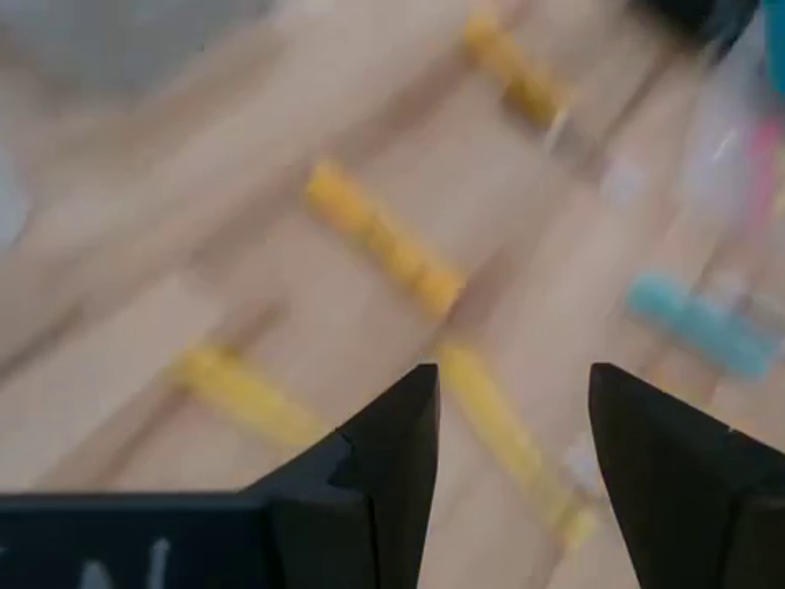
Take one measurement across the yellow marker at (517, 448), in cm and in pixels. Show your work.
True size ≈ 14.3 cm
Opposite edges: (441, 346), (585, 541)
Size in the image = √((585 − 441)² + (541 − 346)²) = 242 px
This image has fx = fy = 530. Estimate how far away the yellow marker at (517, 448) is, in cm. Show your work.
Distance from the camera = focal length × true size / size in the image = 530 × 14.3 / 242 = 31.3 cm
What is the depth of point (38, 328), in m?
0.261
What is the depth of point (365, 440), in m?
0.071
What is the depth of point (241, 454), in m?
0.268
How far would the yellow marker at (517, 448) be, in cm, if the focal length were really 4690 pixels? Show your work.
Distance from the camera = focal length × true size / size in the image = 4690 × 14.3 / 242 = 277.1 cm
